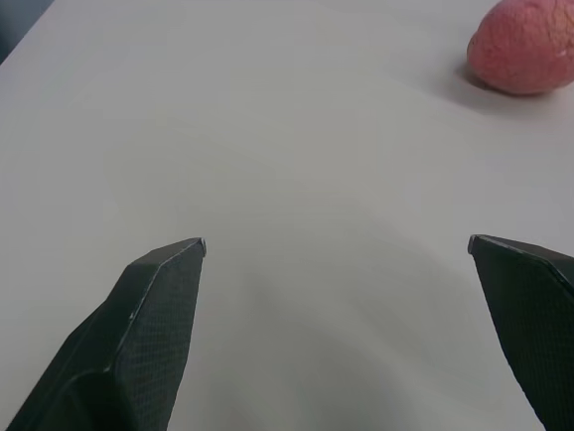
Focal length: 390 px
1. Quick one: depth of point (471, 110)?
21.4 centimetres
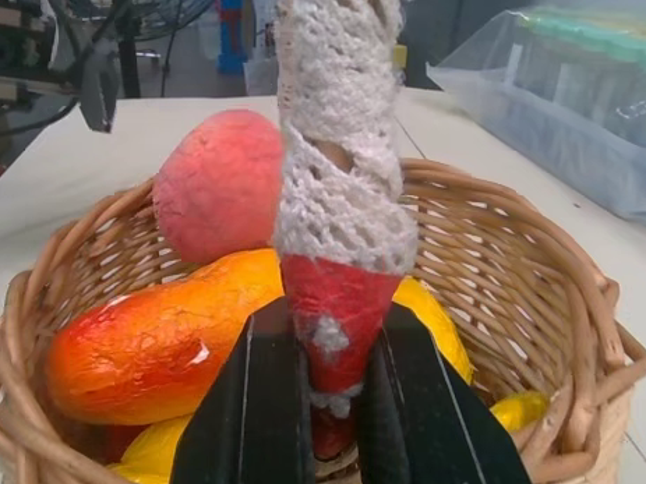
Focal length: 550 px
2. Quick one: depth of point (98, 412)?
15.8 centimetres
